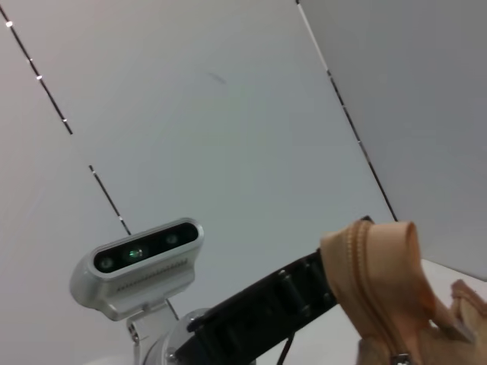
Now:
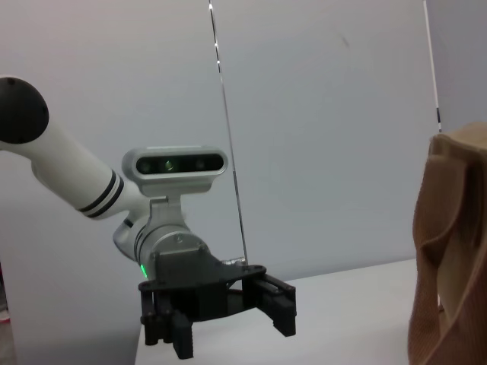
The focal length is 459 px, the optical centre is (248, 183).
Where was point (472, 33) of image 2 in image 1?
[357, 19]
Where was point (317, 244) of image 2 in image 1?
hidden
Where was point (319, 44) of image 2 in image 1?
[193, 84]
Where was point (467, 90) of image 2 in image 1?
[372, 82]
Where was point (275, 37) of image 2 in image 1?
[139, 96]
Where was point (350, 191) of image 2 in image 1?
[284, 229]
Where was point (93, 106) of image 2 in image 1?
out of view
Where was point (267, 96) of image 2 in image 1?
[155, 166]
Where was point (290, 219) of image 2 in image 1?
[229, 286]
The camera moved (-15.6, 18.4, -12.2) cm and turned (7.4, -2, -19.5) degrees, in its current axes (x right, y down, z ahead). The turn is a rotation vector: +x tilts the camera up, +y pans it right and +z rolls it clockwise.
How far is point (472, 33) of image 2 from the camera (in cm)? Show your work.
In image 1: (357, 19)
Lens distortion: small
With the camera's turn undone = (357, 19) rotated by (-7.4, 2, 19.5) degrees = (408, 128)
Shift in y = 128 - 33 = 95 px
Pixels from centre = 128 - 183 = -55 px
Depth = (focal length * move down - pixels from centre * move ahead) / shift = (459 * 18.4 - (-55) * (-12.2)) / 95 = (8445.6 - 671) / 95 = 7774.6 / 95 = 81.8 cm
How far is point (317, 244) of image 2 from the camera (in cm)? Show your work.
In image 1: hidden, so can't triangulate
Depth by eye ~ 87.7 cm
